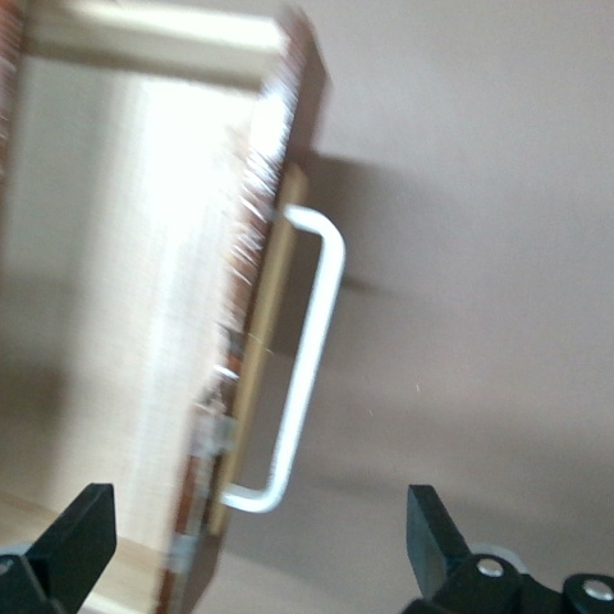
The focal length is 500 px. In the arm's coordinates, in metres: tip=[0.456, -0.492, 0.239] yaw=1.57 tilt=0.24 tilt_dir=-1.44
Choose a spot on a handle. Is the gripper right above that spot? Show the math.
Handle: at (247, 499)
Going straight down, the gripper lands at: (353, 351)
Offset right in the image ≈ -0.041 m
Offset up in the image ≈ -0.054 m
Image right, in the arm's axes = (cos(yaw), sin(yaw)) = (cos(1.57), sin(1.57)) = (0.001, 1.000)
Image up, in the arm's axes = (-sin(yaw), cos(yaw)) = (-1.000, 0.001)
Move = offset right × image right + offset up × image up = -0.041 × (0.001, 1.000) + (-0.054) × (-1.000, 0.001) = (0.054, -0.041) m
Goal = tip + move = (0.456, -0.492) + (0.054, -0.041) = (0.510, -0.533) m
Length of the move = √(0.054² + (-0.041)²) = 0.068 m
Lined up (within 0.02 m)? 0.068 ≥ 0.02, so no
